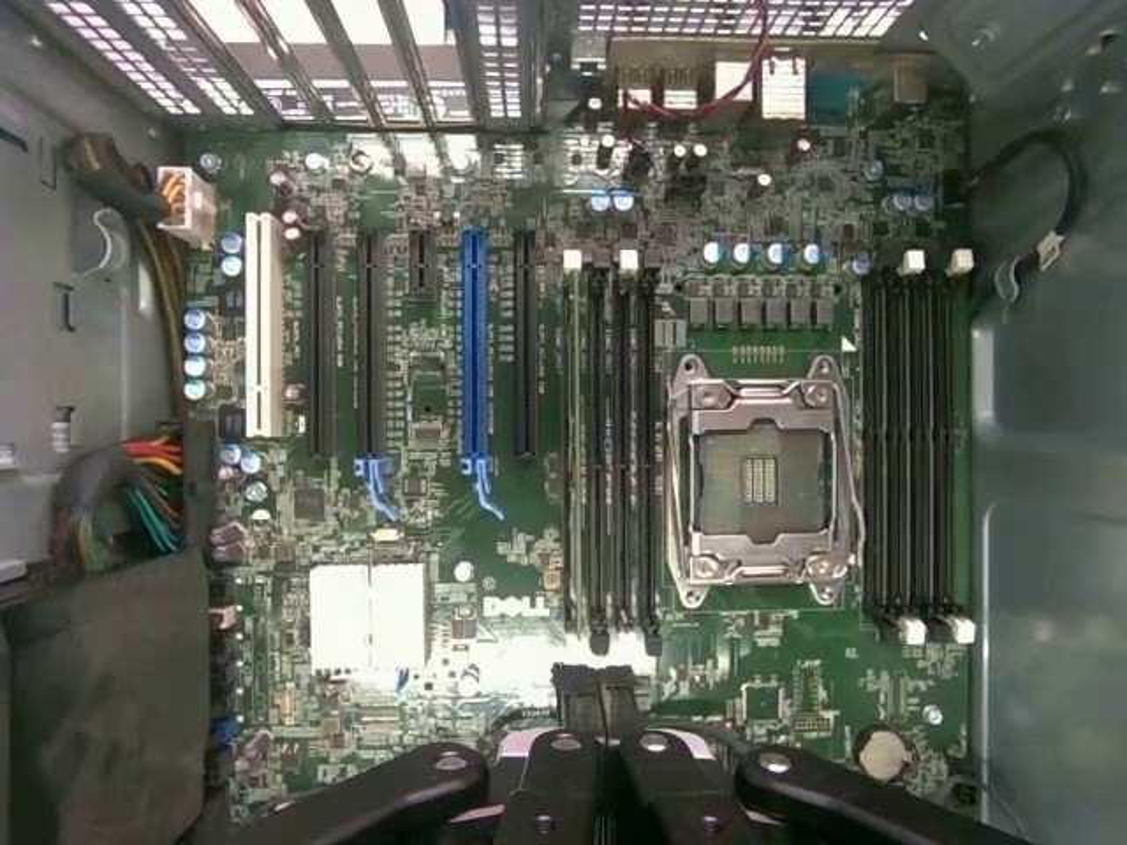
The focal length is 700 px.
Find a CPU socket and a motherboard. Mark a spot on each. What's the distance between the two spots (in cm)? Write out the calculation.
CPU socket: pixel (761, 479), depth ≈ 28.6 cm
Motherboard: pixel (604, 395), depth ≈ 28.4 cm
Offset in the image plane ≈ 7.4 cm
Depth offset = 28.6 - 28.4 = 0.2 cm
Distance = √(offset in the image plane² + depth offset²) = √(7.4² + 0.2²) = 7.4 cm
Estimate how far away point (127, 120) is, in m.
0.25
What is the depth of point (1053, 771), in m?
0.25
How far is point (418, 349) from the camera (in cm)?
28.3
